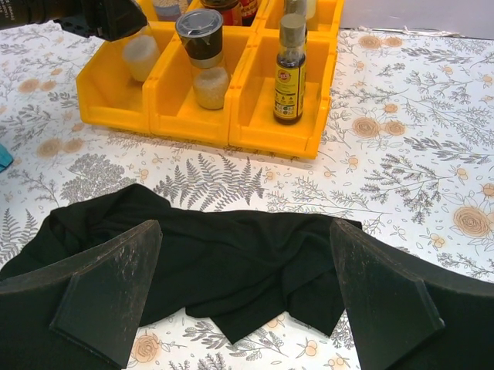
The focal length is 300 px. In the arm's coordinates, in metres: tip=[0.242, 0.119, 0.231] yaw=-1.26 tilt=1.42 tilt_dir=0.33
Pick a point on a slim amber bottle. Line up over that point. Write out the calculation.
Slim amber bottle: at (290, 59)
Spot straight below the gripper: (266, 307)
Offset right in the image ≈ 0.041 m
Offset up in the image ≈ 0.263 m
Image right, in the arm's axes = (cos(yaw), sin(yaw)) = (cos(-1.26), sin(-1.26)) = (0.306, -0.952)
Image up, in the arm's axes = (-sin(yaw), cos(yaw)) = (0.952, 0.306)
Move = offset right × image right + offset up × image up = 0.041 × (0.306, -0.952) + 0.263 × (0.952, 0.306) = (0.263, 0.041) m
Goal = tip + move = (0.242, 0.119) + (0.263, 0.041) = (0.505, 0.160) m
Distance to move = √(0.263² + 0.041²) = 0.266 m
Lined up before the move (within 0.02 m)? 0.266 ≥ 0.02, so no
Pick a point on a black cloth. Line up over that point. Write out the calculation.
Black cloth: at (239, 267)
Spot straight below the gripper: (266, 307)
Offset right in the image ≈ -0.028 m
Offset up in the image ≈ 0.038 m
Image right, in the arm's axes = (cos(yaw), sin(yaw)) = (cos(-1.26), sin(-1.26)) = (0.306, -0.952)
Image up, in the arm's axes = (-sin(yaw), cos(yaw)) = (0.952, 0.306)
Move = offset right × image right + offset up × image up = -0.028 × (0.306, -0.952) + 0.038 × (0.952, 0.306) = (0.028, 0.038) m
Goal = tip + move = (0.242, 0.119) + (0.028, 0.038) = (0.270, 0.157) m
Distance to move = √(0.028² + 0.038²) = 0.047 m
Lined up before the move (within 0.02 m)? 0.047 ≥ 0.02, so no
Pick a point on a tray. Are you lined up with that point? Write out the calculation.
Tray: at (160, 105)
Spot straight below the gripper: (266, 307)
Offset right in the image ≈ -0.144 m
Offset up in the image ≈ 0.268 m
Image right, in the arm's axes = (cos(yaw), sin(yaw)) = (cos(-1.26), sin(-1.26)) = (0.306, -0.952)
Image up, in the arm's axes = (-sin(yaw), cos(yaw)) = (0.952, 0.306)
Move = offset right × image right + offset up × image up = -0.144 × (0.306, -0.952) + 0.268 × (0.952, 0.306) = (0.211, 0.219) m
Goal = tip + move = (0.242, 0.119) + (0.211, 0.219) = (0.453, 0.338) m
Distance to move = √(0.211² + 0.219²) = 0.304 m
Lined up (within 0.02 m)? 0.304 ≥ 0.02, so no
